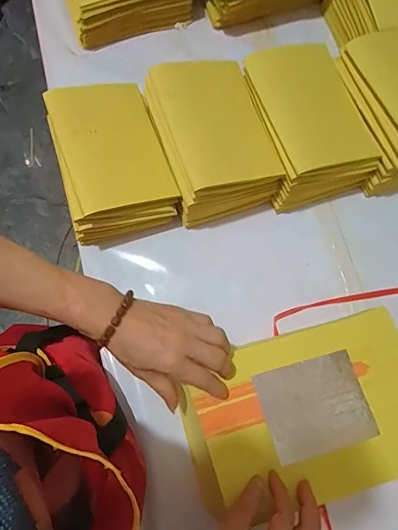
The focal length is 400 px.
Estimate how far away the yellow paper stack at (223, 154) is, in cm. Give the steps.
Endpoints: (192, 61), (238, 213)
Real size ≈ 18.8 cm
Apparent size = √((238 − 192)² + (213 − 61)²) = 159 px
Depth = focal length × real size / apparent size = 400 × 18.8 / 159 = 47.3 cm
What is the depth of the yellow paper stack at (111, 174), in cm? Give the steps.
Endpoints: (90, 85), (129, 237)
Real size ≈ 18.6 cm
Apparent size = √((129 − 90)² + (237 − 85)²) = 157 px
Depth = focal length × real size / apparent size = 400 × 18.6 / 157 = 47.4 cm
